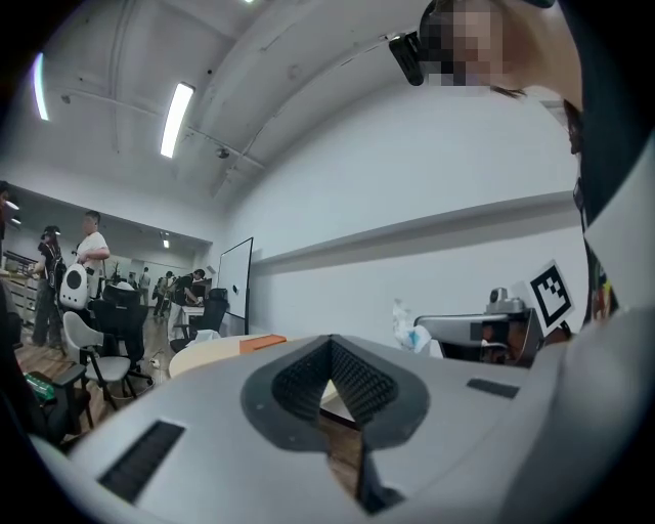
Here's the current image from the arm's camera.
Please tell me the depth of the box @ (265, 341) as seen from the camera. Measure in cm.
About 80.5 cm.
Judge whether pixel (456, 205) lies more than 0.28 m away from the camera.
Yep.
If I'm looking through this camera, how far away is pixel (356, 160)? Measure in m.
About 1.108 m.
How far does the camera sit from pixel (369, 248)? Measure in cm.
About 108.3 cm.
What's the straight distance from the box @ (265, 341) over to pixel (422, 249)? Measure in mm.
About 1088 mm.
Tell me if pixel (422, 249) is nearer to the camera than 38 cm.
Nope.
